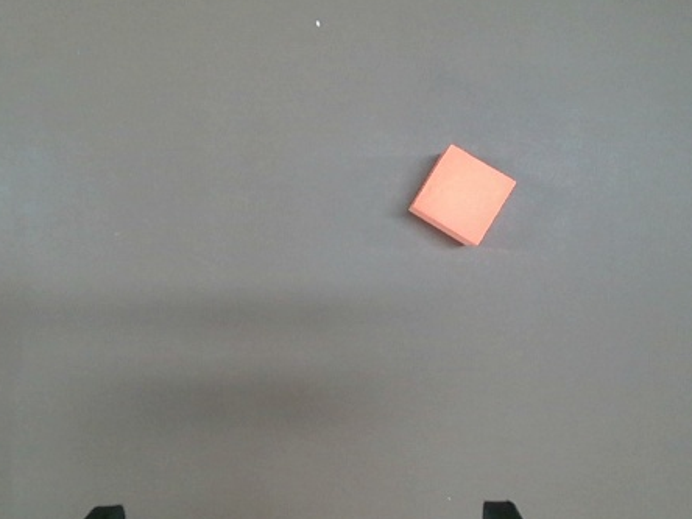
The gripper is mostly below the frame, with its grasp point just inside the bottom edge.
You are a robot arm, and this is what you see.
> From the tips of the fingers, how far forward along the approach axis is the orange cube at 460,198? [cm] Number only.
33.4
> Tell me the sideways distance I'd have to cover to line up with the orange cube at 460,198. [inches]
right: 4.2
